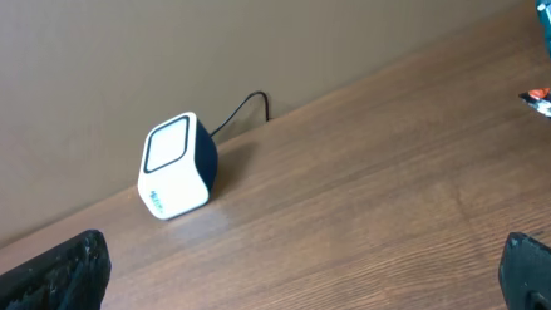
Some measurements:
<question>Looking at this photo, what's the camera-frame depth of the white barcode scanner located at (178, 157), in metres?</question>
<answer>0.528 metres, roughly.</answer>
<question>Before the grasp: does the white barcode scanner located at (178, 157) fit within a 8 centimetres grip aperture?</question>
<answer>no</answer>
